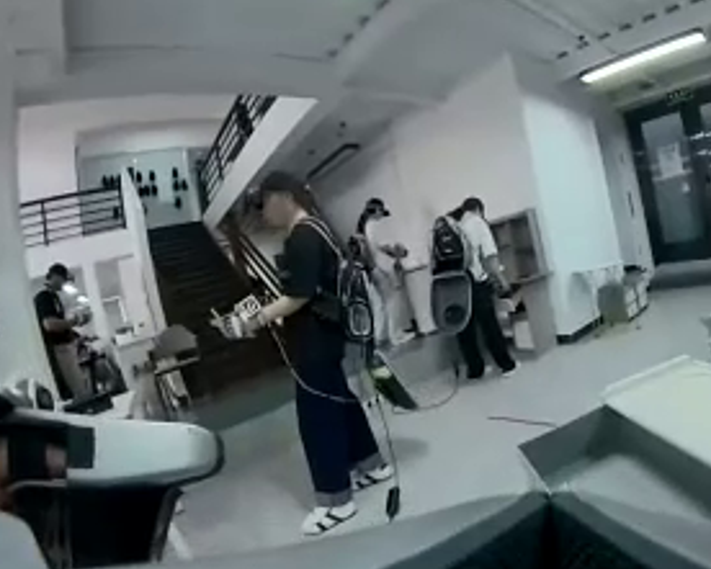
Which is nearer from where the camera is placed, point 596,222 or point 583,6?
point 583,6

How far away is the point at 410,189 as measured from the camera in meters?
4.574

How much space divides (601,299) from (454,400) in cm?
187.7

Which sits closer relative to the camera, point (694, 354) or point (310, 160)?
point (694, 354)

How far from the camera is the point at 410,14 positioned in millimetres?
2390

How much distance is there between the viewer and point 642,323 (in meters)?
2.861

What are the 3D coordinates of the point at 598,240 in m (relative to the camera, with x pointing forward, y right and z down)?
(3.445, 2.423, -0.498)

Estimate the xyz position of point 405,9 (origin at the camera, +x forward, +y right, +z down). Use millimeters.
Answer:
(2389, 174, -1821)

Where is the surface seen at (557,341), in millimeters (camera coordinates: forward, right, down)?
(3136, 1757, 516)

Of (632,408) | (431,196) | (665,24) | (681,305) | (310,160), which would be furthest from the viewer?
(310,160)

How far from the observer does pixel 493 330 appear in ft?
9.753

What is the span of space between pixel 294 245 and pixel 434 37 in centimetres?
233.3

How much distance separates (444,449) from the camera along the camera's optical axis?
2.025 metres

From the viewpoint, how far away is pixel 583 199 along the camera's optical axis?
11.140 ft

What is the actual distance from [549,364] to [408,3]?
2.812 meters

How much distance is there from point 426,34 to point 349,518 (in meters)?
3.367

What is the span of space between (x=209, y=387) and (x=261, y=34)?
11.530 ft

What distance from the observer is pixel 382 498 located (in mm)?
1761

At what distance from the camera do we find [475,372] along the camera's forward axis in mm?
3053

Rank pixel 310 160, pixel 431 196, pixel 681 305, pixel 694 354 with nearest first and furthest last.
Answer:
1. pixel 694 354
2. pixel 681 305
3. pixel 431 196
4. pixel 310 160

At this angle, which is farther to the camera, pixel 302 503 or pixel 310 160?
pixel 310 160

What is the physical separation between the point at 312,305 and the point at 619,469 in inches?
62.92

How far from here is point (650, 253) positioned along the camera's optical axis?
3730 mm
